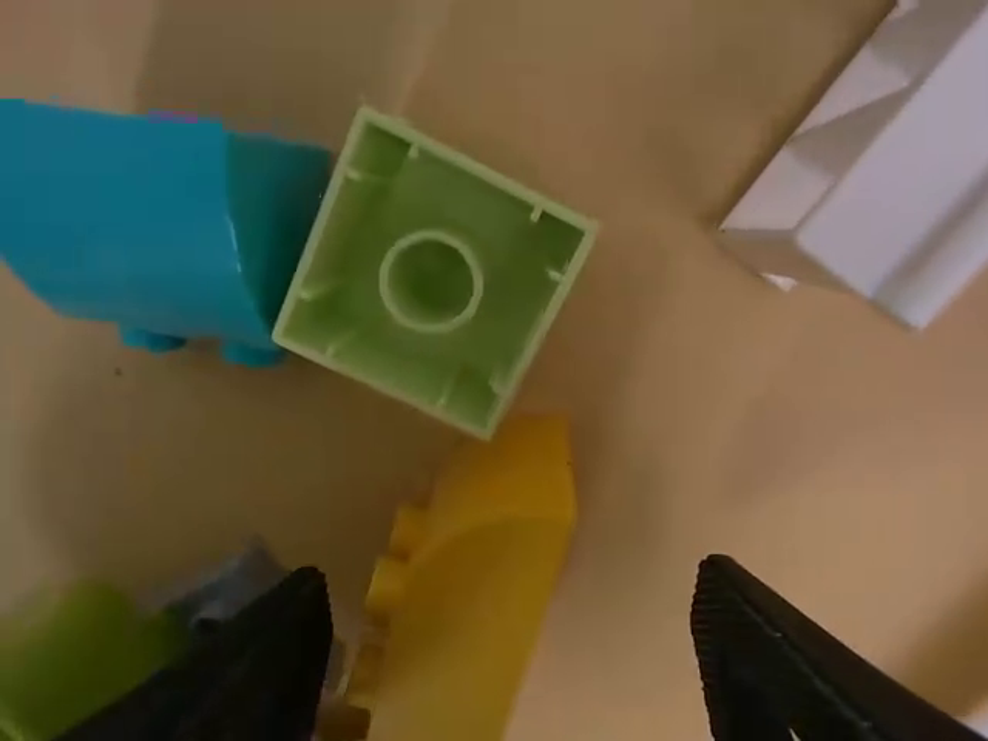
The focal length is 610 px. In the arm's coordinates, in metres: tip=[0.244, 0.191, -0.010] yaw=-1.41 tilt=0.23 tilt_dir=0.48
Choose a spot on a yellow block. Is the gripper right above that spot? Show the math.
Yellow block: pixel (494, 593)
Spot straight below the gripper: (510, 594)
Error right in the picture ≈ -0.001 m
Error up in the picture ≈ 0.008 m
Picture right, in the arm's axes = (cos(yaw), sin(yaw)) = (cos(-1.41), sin(-1.41)) = (0.160, -0.987)
Picture up, in the arm's axes = (-sin(yaw), cos(yaw)) = (0.987, 0.160)
Move = error right × picture right + error up × picture up = -0.001 × (0.160, -0.987) + 0.008 × (0.987, 0.160) = (0.008, 0.002) m
Target = tip + move = (0.244, 0.191) + (0.008, 0.002) = (0.252, 0.193) m
Length of the move = √(0.008² + 0.002²) = 0.008 m
Lined up (within 0.02 m)? 0.008 < 0.02, so yes
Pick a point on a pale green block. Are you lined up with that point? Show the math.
Pale green block: pixel (510, 284)
Spot straight below the gripper: (510, 594)
Error right in the picture ≈ 0.001 m
Error up in the picture ≈ 0.049 m
Picture right, in the arm's axes = (cos(yaw), sin(yaw)) = (cos(-1.41), sin(-1.41)) = (0.160, -0.987)
Picture up, in the arm's axes = (-sin(yaw), cos(yaw)) = (0.987, 0.160)
Move = error right × picture right + error up × picture up = 0.001 × (0.160, -0.987) + 0.049 × (0.987, 0.160) = (0.049, 0.007) m
Target = tip + move = (0.244, 0.191) + (0.049, 0.007) = (0.293, 0.198) m
Length of the move = √(0.049² + 0.007²) = 0.049 m
Lined up (within 0.02 m)? 0.049 ≥ 0.02, so no
